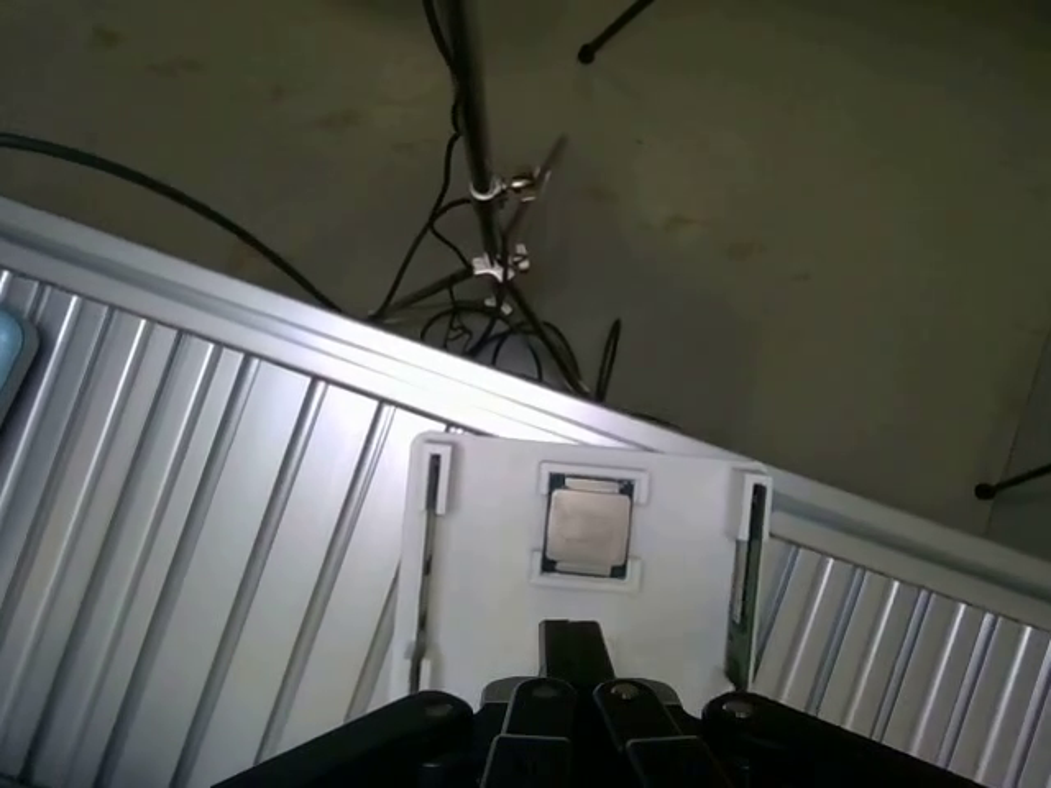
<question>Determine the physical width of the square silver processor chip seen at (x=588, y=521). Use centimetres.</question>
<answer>Close to 4.3 centimetres.</answer>
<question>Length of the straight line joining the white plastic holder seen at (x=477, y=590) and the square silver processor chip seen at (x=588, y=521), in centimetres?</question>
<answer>Looks like 7.2 centimetres.</answer>
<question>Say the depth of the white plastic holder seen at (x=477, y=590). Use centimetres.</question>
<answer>Somewhere near 34.9 centimetres.</answer>
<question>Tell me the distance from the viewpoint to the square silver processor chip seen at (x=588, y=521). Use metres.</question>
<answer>Somewhere near 0.339 metres.</answer>
